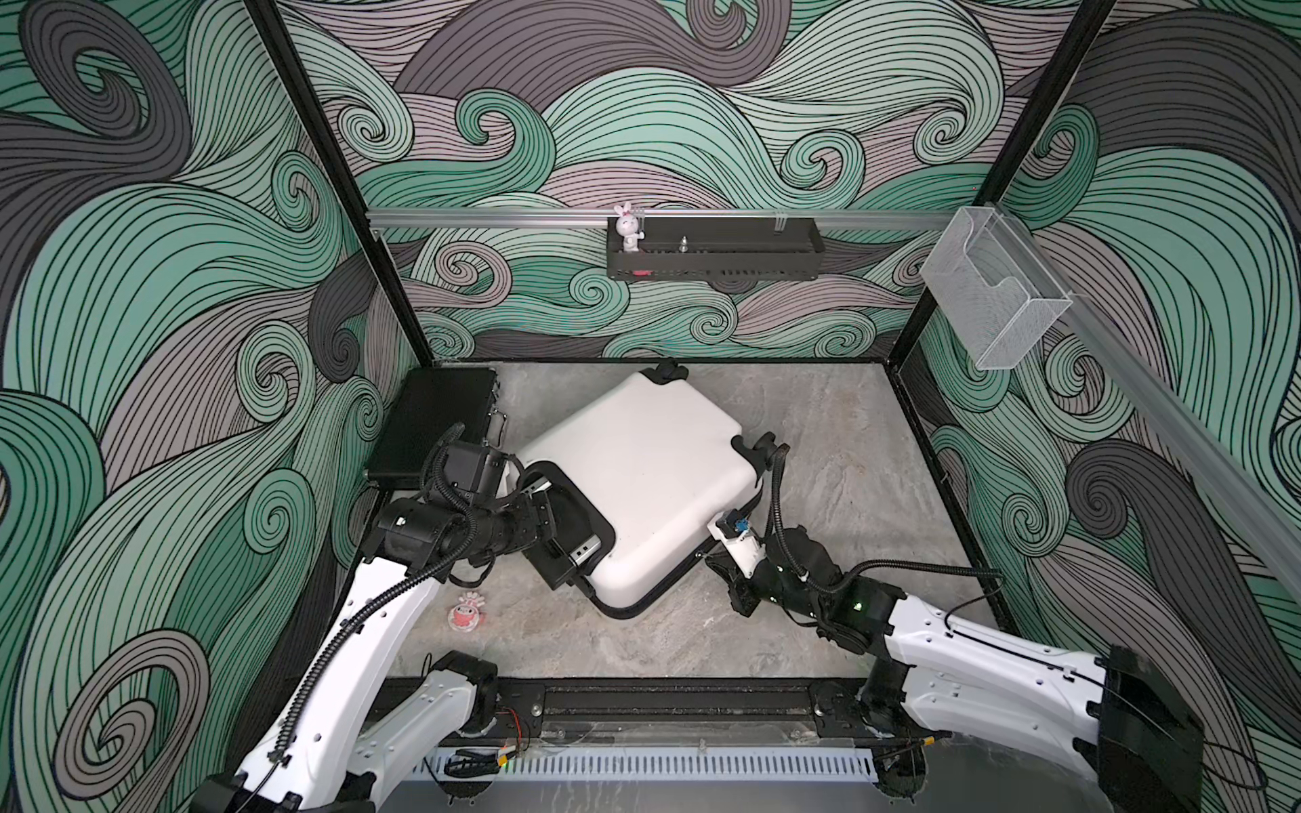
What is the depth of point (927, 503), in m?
0.984
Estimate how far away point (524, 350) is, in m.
1.247
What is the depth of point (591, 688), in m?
0.780
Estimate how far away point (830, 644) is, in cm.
81.3
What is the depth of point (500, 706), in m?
0.743
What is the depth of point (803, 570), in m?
0.579
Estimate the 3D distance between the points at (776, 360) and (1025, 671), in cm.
87.1
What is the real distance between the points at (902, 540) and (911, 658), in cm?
43.8
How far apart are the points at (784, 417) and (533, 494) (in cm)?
66.7
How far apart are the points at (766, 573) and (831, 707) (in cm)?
25.8
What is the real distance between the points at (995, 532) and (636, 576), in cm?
72.0
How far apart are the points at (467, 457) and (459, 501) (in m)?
0.050
